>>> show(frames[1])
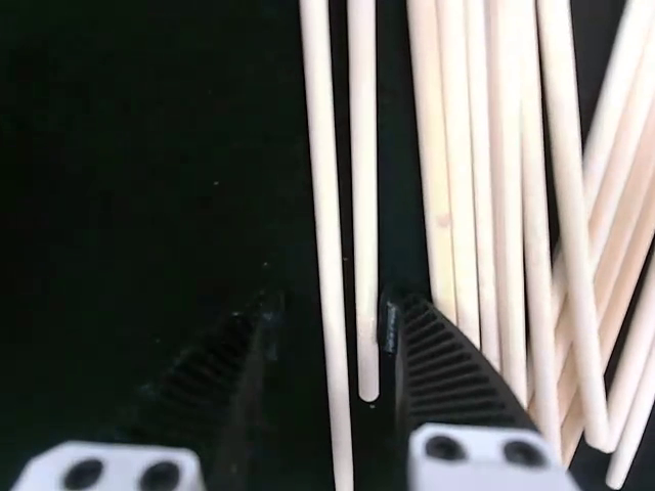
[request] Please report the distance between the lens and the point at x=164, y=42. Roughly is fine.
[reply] It's roughly 10 centimetres from the lens.
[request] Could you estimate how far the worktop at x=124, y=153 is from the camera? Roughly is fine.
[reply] Approximately 11 centimetres.
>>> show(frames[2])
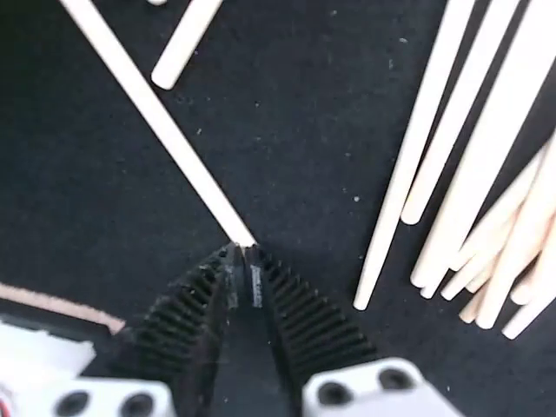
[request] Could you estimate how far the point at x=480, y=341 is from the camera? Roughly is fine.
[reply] The point at x=480, y=341 sits about 15 centimetres away.
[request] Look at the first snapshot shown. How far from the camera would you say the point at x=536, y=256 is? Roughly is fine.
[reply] Somewhere near 11 centimetres.
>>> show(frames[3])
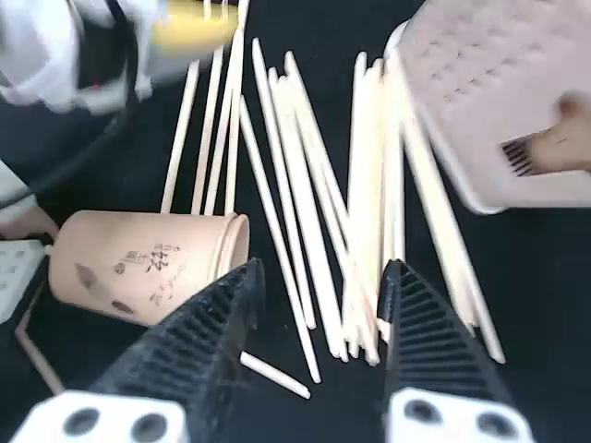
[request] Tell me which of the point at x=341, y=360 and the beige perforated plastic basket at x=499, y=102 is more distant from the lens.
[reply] The more distant is the point at x=341, y=360.
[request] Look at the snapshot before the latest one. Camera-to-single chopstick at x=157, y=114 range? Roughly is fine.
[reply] Roughly 11 centimetres from the viewpoint.
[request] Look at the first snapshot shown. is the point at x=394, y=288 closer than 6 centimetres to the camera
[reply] No.
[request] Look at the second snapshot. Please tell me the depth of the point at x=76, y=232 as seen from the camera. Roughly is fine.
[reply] 13 centimetres from the camera.
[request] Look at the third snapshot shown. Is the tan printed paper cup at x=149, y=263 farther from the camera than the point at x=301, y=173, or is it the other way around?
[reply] The point at x=301, y=173 is more distant.
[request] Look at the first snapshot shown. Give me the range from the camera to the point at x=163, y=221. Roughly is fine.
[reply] That's 11 centimetres.
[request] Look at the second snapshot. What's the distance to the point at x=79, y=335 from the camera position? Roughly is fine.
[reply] It's roughly 14 centimetres from the lens.
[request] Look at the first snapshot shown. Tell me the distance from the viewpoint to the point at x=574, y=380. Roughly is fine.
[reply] Estimated at 13 centimetres.
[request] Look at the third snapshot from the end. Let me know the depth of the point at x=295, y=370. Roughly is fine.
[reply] About 13 centimetres from the camera.
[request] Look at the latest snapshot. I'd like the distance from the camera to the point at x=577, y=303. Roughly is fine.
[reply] It's about 30 centimetres away.
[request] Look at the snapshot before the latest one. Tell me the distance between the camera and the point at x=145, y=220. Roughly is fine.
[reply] 13 centimetres.
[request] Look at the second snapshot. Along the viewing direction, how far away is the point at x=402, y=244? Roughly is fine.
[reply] Roughly 13 centimetres from the viewpoint.
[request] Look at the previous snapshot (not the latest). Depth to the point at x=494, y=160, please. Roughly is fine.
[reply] About 12 centimetres.
